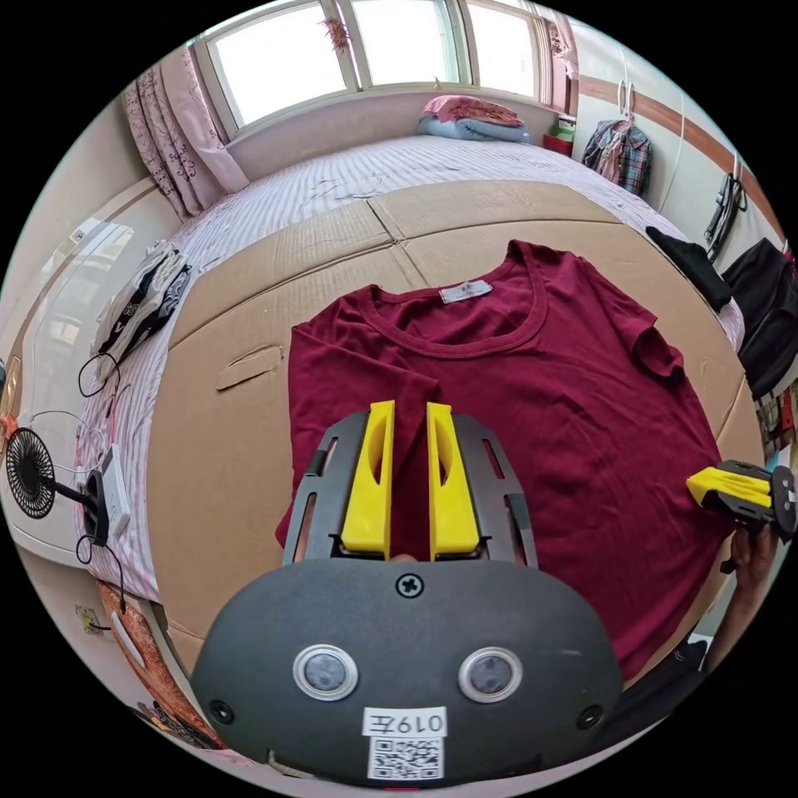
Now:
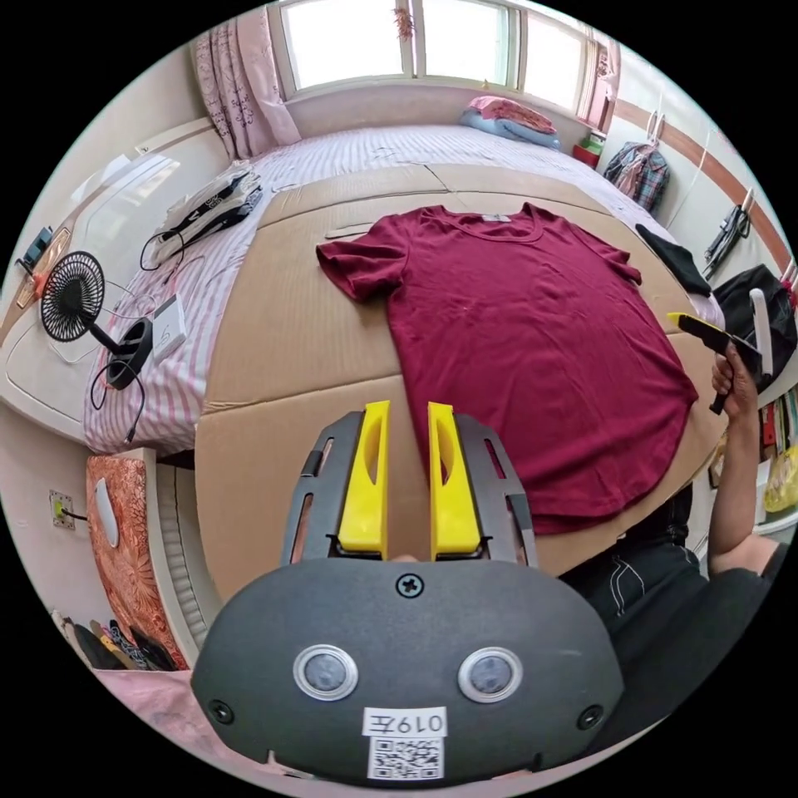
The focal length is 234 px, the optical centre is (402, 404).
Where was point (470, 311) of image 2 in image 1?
hidden
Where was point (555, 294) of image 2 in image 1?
[575, 484]
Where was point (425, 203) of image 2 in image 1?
[351, 279]
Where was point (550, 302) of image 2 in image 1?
[563, 512]
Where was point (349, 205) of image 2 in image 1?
[252, 305]
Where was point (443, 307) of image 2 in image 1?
hidden
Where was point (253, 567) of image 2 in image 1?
out of view
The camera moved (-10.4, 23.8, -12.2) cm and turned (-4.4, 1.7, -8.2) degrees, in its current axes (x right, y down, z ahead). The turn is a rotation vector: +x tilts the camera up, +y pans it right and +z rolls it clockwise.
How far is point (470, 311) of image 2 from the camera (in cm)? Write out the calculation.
In image 1: hidden, so can't triangulate
Estimated depth ≈ 27.8 cm
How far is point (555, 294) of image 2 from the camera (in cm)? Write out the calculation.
In image 1: (575, 484)
Lens distortion: too large to triangulate
Estimated depth ≈ 28.6 cm
